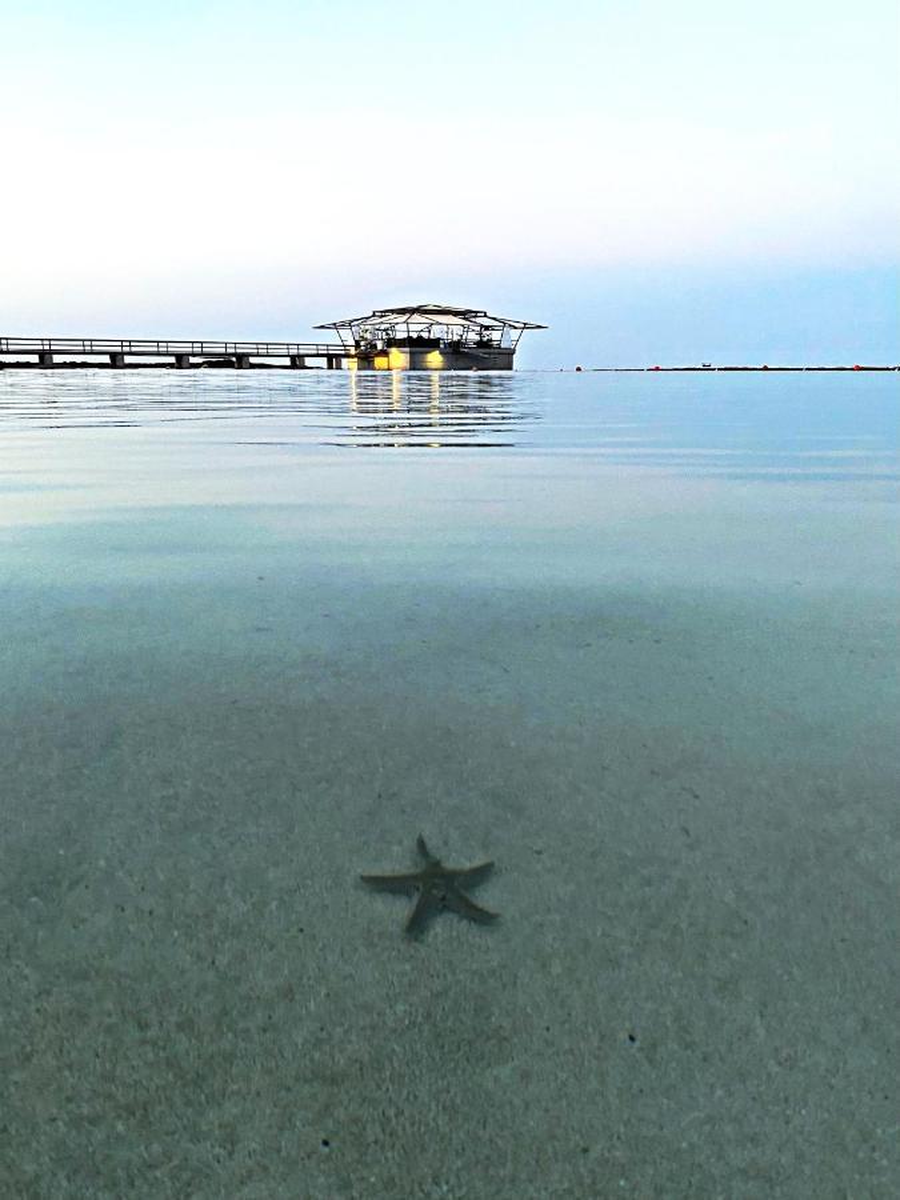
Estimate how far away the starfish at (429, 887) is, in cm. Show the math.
Opposite edges: (358, 877), (491, 877)
Physical span ≈ 33.5 cm
Span in the image = 491 - 358 = 133 px
Focal length ≈ 870 px
Distance = focal length * physical span / span in the image = 870 * 33.5 / 133 = 219.1 cm
